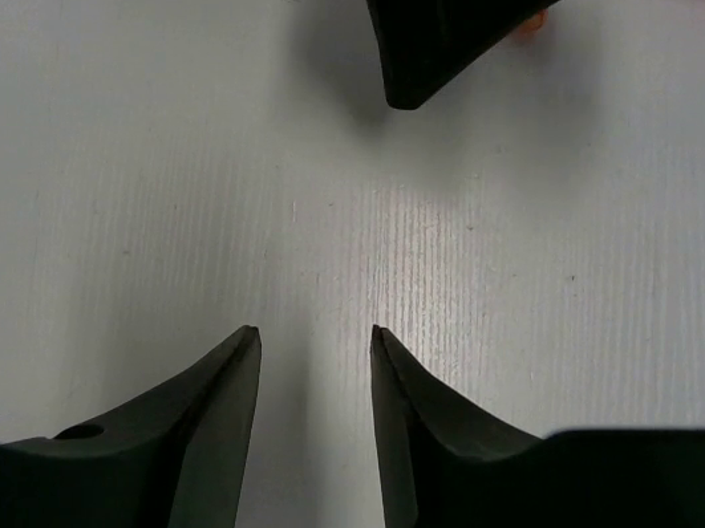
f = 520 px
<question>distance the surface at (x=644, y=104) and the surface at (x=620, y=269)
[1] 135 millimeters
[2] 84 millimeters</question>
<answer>[2] 84 millimeters</answer>
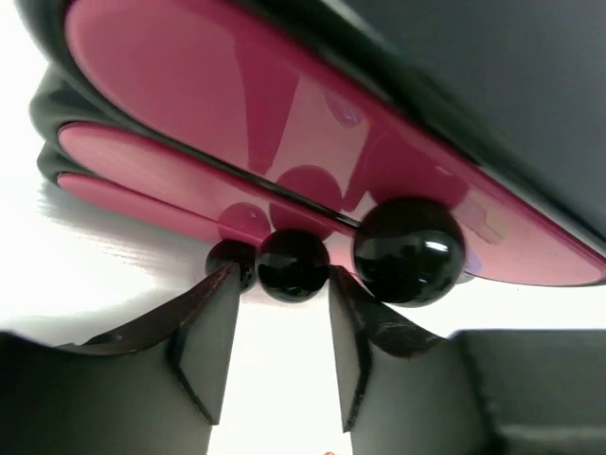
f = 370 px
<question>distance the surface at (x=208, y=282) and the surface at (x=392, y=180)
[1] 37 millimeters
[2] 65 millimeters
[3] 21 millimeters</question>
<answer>[2] 65 millimeters</answer>
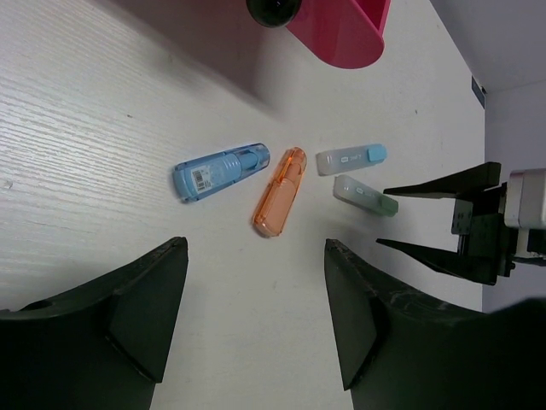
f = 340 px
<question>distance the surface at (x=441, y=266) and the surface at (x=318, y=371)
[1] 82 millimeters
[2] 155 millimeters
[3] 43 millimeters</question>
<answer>[2] 155 millimeters</answer>
